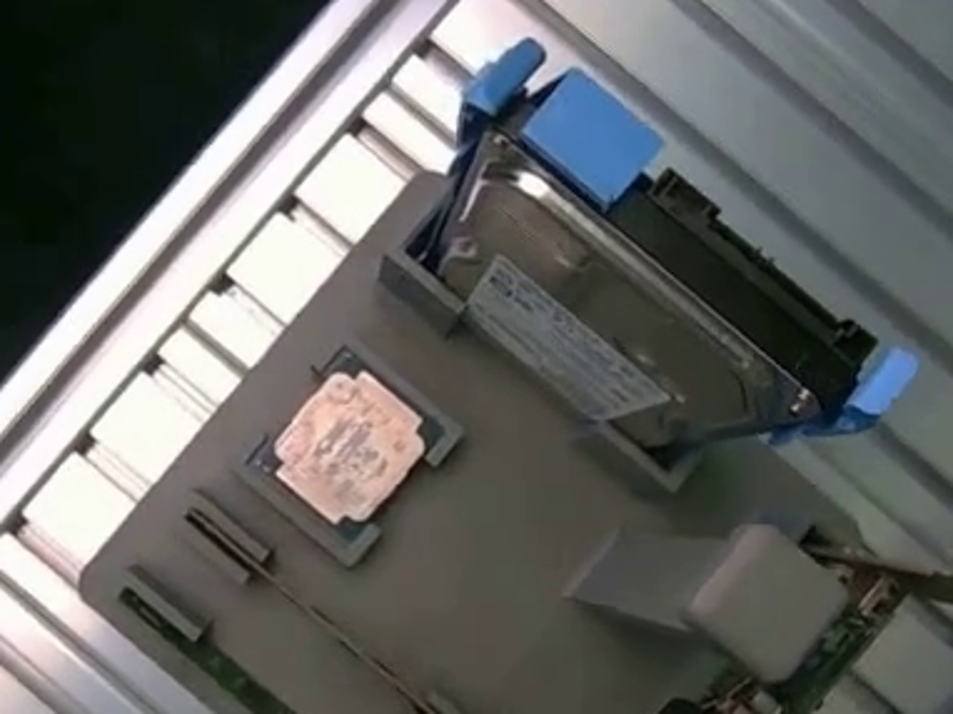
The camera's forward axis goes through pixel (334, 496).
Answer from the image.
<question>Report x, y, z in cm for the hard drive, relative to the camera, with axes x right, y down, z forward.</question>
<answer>(7.3, -4.5, 23.6)</answer>
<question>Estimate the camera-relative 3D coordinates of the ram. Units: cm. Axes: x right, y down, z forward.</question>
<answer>(0.1, 4.6, 33.6)</answer>
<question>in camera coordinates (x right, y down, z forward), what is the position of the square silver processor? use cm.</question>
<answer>(0.6, -1.9, 35.1)</answer>
